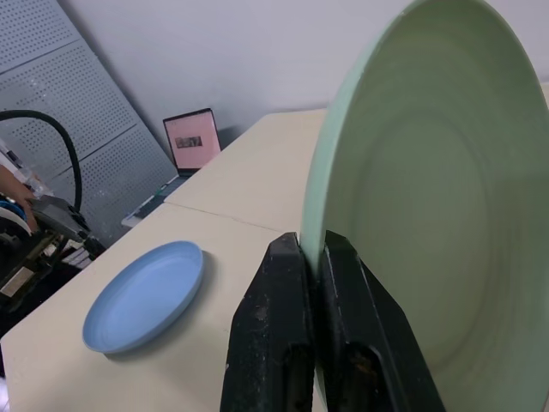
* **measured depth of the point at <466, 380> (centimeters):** 14.4
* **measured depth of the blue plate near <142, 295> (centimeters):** 47.5
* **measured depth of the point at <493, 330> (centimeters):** 16.0
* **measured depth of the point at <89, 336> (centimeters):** 42.3
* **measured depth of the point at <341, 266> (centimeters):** 7.3
